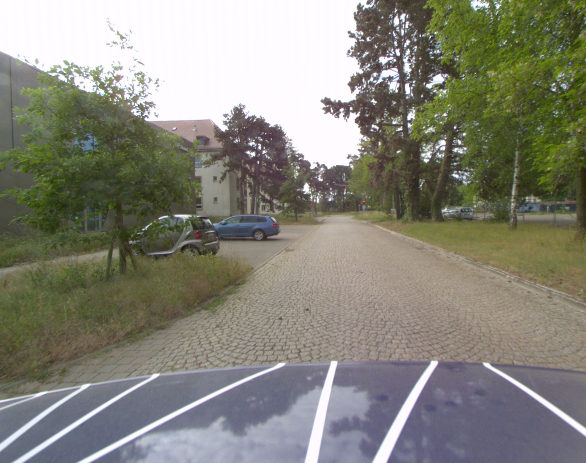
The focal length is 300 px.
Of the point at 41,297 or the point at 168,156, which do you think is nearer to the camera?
the point at 41,297

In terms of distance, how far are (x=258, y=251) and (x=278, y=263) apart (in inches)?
132

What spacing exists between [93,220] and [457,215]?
25.1 metres

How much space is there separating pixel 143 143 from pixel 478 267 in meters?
8.81

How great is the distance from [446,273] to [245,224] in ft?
40.5

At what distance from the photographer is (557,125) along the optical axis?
21.8ft

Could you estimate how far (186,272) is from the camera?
24.4 ft

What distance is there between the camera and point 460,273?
7430 mm

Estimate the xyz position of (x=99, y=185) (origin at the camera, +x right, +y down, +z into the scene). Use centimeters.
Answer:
(-379, -94, 649)

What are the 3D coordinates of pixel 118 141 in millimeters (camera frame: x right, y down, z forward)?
(-3486, -1842, 6518)

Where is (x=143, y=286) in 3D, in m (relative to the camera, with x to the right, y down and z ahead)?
(-2.94, 1.08, 6.59)

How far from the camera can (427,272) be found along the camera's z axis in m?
7.45

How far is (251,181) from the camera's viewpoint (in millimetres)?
52338

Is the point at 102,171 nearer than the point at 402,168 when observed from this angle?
Yes

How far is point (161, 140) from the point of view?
7.69m

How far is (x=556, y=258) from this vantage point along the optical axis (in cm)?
686

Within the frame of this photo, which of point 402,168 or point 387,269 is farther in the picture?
point 402,168

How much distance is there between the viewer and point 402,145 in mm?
17552

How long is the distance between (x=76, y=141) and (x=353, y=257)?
321 inches

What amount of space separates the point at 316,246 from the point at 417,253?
4940mm

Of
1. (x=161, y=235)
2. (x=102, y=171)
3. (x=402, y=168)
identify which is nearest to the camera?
(x=102, y=171)

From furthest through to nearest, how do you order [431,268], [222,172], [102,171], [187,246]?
[222,172], [187,246], [431,268], [102,171]

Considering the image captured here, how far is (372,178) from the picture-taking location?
26744 mm
